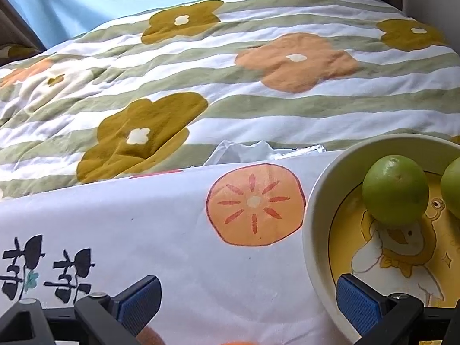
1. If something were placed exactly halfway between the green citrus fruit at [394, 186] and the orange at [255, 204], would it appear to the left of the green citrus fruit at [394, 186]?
yes
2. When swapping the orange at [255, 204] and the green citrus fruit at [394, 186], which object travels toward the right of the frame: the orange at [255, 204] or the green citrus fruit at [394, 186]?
the orange
